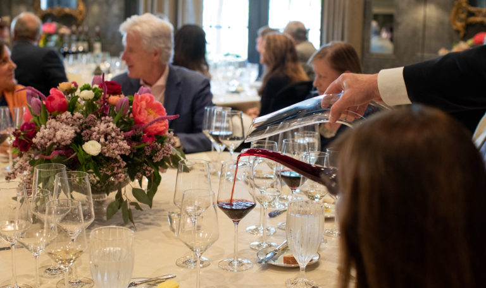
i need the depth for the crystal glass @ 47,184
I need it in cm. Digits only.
167.4
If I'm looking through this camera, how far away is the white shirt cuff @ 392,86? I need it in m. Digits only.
1.798
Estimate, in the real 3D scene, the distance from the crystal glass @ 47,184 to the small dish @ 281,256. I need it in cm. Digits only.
51.0
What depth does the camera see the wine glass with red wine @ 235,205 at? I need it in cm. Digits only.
169.7
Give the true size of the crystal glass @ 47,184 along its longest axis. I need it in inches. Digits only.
9.3
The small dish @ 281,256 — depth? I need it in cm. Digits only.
170.6
